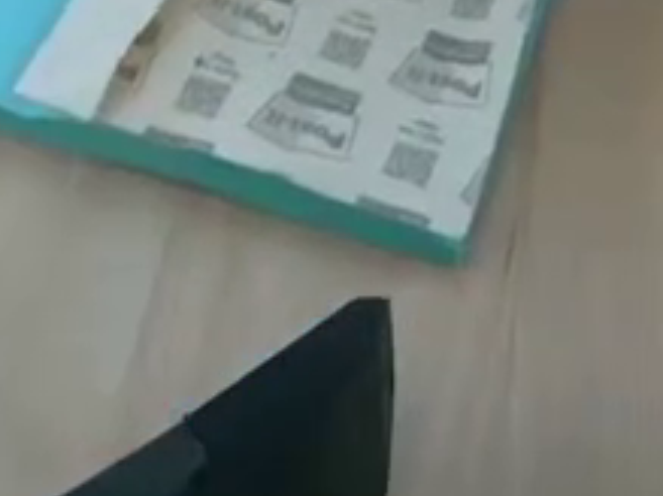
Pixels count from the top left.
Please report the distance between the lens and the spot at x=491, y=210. Looks like 134 mm.
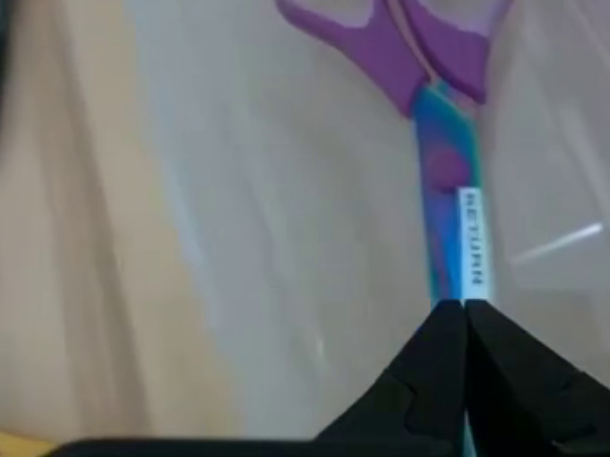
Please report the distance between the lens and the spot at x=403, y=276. Looks like 157 mm.
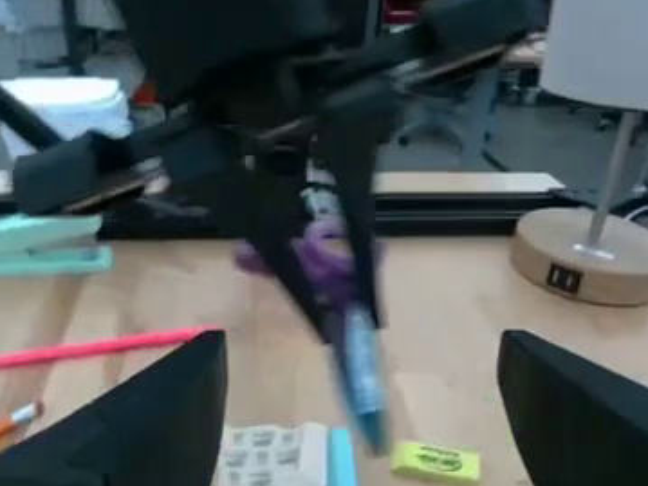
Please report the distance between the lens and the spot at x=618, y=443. Looks like 72 mm.
